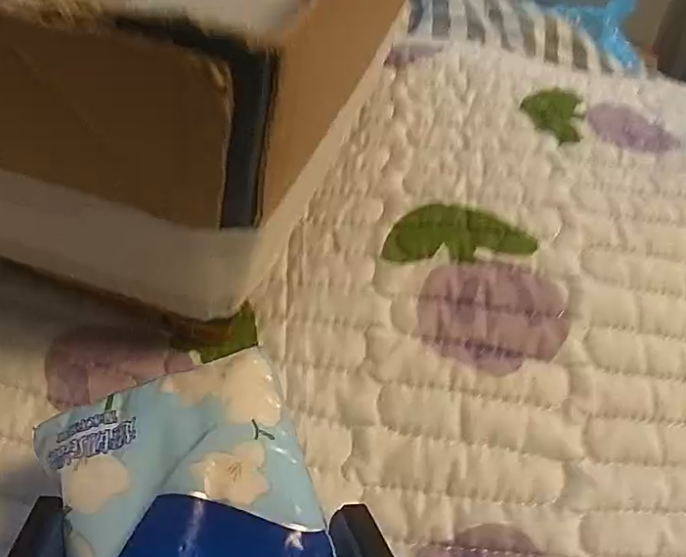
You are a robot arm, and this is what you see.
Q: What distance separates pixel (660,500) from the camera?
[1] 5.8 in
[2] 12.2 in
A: 1
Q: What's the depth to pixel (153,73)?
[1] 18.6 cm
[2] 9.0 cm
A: 2
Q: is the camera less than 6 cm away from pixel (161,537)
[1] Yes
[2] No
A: 2
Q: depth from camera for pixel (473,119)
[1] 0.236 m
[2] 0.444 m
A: 1
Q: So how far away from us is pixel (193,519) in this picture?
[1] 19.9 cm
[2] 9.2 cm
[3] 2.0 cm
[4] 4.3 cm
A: 2
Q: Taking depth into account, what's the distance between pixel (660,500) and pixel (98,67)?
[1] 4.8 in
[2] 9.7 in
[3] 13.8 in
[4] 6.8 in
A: 4
